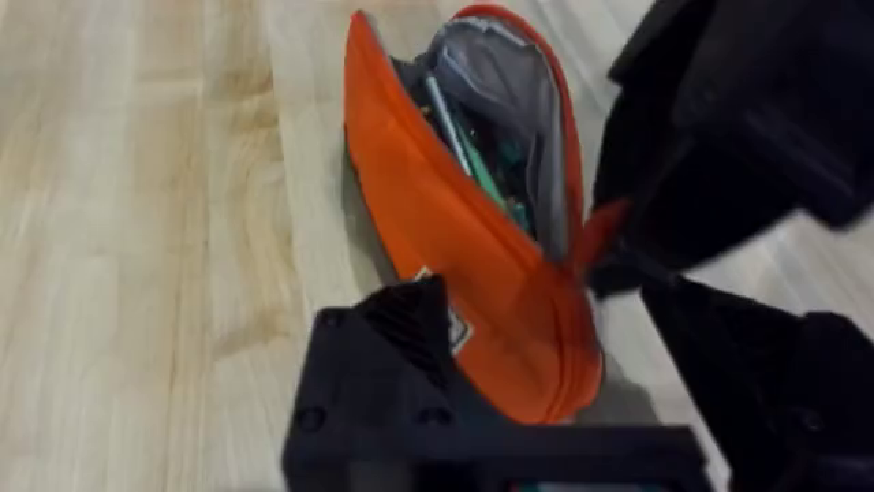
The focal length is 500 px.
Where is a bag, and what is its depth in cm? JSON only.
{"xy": [526, 349], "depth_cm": 19.0}
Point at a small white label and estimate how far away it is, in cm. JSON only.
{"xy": [466, 332], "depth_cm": 21.0}
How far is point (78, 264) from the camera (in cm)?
26.7
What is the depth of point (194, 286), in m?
0.266
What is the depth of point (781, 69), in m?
0.081
